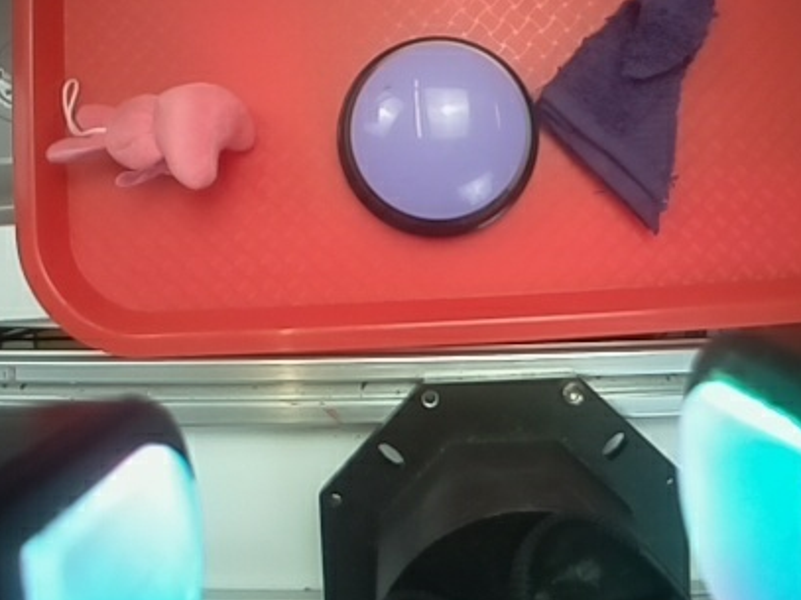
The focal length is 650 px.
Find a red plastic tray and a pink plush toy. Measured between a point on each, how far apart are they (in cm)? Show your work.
Red plastic tray: at (796, 221), depth: about 29.2 cm
Pink plush toy: at (174, 132), depth: about 25.0 cm
Offset across the image: about 26.8 cm
Depth offset = 29.2 - 25.0 = 4.2 cm
Straight-line distance = sqrt(offset across the image^2 + depth offset^2) = sqrt(26.8^2 + 4.2^2) = 27.1 cm
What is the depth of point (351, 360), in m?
0.285
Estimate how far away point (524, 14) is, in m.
0.295
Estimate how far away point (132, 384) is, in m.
0.284
